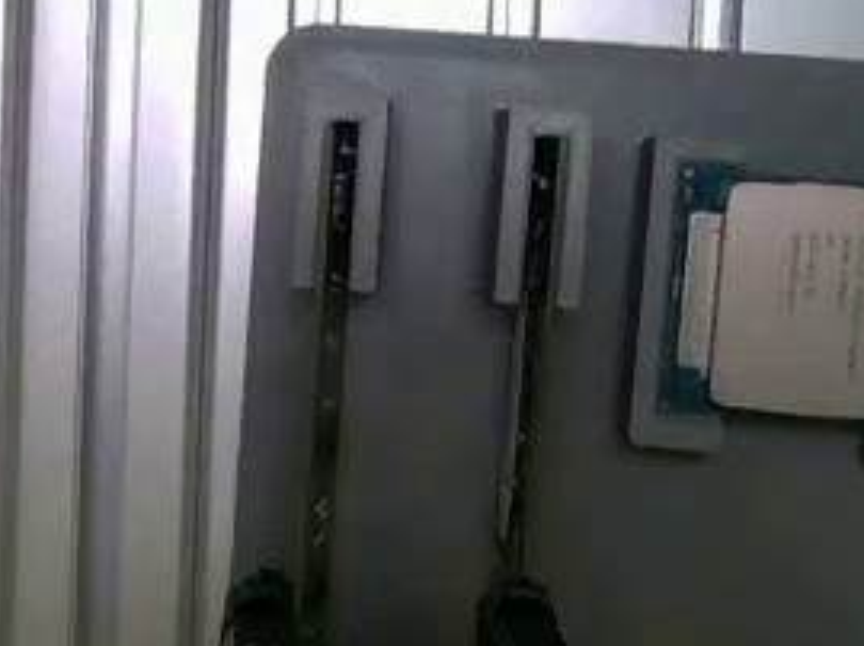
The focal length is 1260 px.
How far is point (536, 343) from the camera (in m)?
0.225
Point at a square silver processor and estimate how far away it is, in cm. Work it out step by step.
Location: (820, 327)
Edge pixels: (812, 417), (832, 188)
Size in pixels = √((832 − 812)² + (417 − 188)²) = 230 px
Physical size ≈ 4.2 cm
Depth = focal length × physical size ÷ size in pixels = 1260 × 4.2 ÷ 230 = 23.0 cm
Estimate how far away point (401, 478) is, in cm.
24.4
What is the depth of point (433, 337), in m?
0.243
